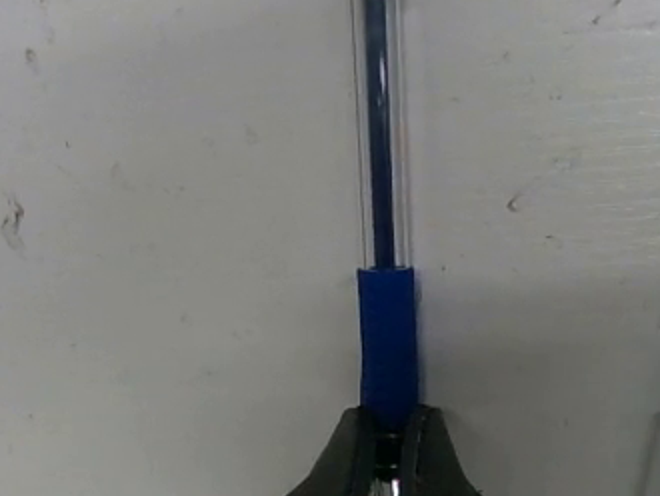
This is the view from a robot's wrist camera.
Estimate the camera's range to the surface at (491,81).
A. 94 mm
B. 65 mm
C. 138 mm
C.
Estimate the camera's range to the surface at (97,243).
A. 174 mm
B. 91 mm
A.
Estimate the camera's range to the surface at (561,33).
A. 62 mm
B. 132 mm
B.
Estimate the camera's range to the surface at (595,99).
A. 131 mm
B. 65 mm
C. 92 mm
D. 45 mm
A.
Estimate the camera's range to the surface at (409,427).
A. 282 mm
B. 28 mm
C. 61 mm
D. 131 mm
D.
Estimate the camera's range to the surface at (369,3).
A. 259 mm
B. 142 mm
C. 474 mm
B.
